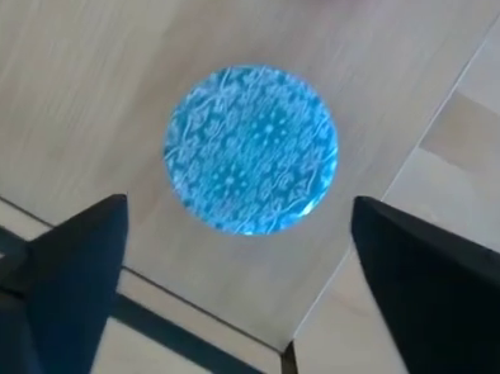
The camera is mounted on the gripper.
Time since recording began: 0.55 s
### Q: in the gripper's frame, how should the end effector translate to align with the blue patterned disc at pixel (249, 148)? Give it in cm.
right: 0.4 centimeters, up: 0.4 centimeters

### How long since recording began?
0.55 s

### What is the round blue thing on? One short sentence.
The round blue thing is on a light wooden surface.

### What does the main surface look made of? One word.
Wood

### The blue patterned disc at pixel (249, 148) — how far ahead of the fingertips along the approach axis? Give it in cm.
3.8 centimeters

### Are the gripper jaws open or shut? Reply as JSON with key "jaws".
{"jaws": "open"}

